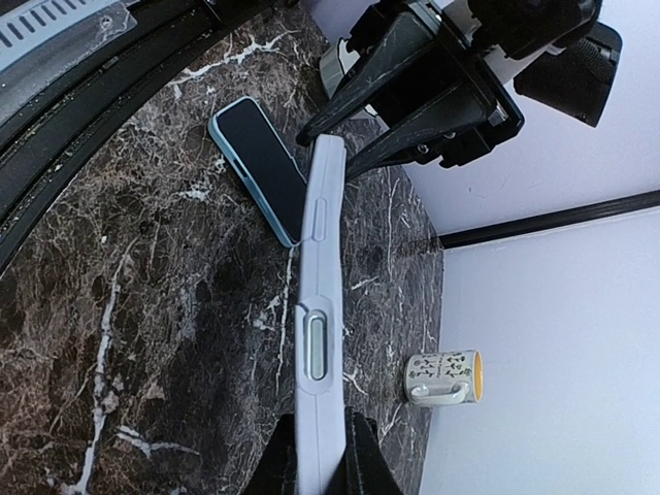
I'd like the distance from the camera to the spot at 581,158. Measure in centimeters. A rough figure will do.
63 cm
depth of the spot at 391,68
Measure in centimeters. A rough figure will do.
14 cm
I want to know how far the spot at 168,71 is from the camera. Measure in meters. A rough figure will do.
0.26 m
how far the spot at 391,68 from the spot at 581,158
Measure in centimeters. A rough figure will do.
75 cm
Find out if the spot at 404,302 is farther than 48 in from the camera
no
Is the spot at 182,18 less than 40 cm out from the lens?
yes
